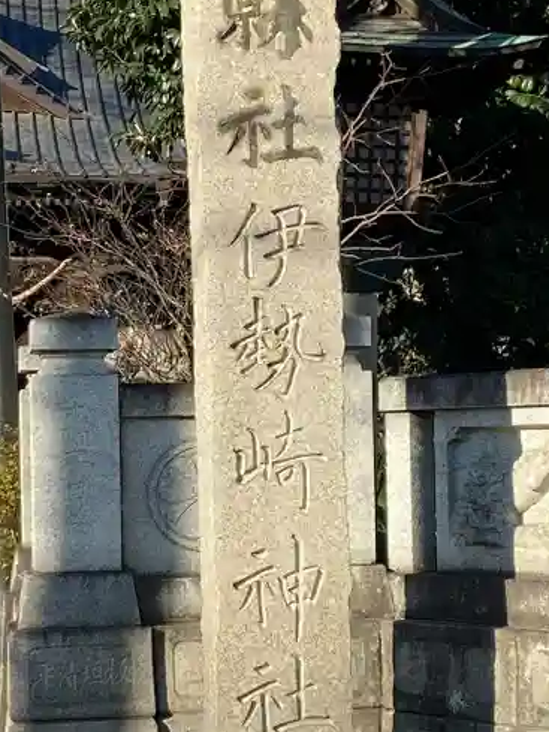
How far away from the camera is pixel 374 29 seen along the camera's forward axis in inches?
466

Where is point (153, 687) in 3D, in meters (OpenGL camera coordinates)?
(-0.54, -1.42, -5.97)

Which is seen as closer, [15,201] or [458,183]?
[458,183]

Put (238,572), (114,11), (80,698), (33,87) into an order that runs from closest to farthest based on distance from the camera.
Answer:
1. (238,572)
2. (80,698)
3. (114,11)
4. (33,87)

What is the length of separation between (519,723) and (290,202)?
2.34 meters

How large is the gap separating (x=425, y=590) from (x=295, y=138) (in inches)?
88.1

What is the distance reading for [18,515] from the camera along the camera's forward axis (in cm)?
854

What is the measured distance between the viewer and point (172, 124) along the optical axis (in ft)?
46.4

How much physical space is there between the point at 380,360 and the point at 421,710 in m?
9.22

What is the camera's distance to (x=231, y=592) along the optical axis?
4.84 meters

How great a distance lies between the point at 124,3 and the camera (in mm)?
13862

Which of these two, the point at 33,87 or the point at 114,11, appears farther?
the point at 33,87

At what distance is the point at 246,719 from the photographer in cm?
486

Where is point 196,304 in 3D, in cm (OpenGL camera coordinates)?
(-28, 22, -494)

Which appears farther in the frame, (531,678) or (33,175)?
(33,175)

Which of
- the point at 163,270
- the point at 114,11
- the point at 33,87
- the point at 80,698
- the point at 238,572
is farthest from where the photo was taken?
the point at 33,87

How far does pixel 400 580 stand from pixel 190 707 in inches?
44.0

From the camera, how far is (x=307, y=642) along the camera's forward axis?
4892mm

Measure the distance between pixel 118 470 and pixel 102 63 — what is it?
32.7ft

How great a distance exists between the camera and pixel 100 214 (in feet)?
47.2

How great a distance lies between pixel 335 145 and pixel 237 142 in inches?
14.2

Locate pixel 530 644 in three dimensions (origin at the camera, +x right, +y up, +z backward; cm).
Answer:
(105, -114, -555)

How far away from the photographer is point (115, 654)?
233 inches
